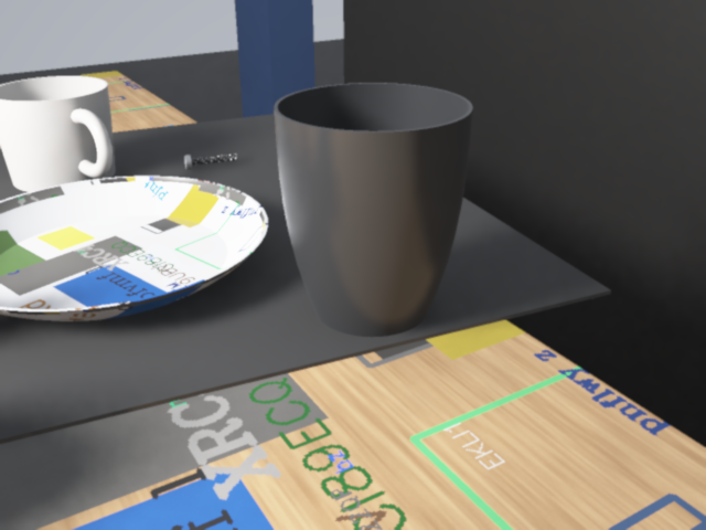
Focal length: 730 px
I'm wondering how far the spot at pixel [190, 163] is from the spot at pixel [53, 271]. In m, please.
roughly 0.189 metres
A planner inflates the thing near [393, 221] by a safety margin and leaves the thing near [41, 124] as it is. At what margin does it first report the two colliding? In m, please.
roughly 0.194 metres
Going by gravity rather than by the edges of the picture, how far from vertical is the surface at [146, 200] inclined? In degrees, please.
roughly 55 deg
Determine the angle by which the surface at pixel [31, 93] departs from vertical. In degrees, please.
roughly 2 deg
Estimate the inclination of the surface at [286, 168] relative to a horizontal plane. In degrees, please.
roughly 87 deg
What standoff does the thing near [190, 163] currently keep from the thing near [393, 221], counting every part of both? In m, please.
roughly 0.221 metres
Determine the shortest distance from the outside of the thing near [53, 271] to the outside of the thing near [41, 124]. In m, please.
roughly 0.014 metres
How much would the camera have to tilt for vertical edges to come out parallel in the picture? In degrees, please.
roughly 26 deg
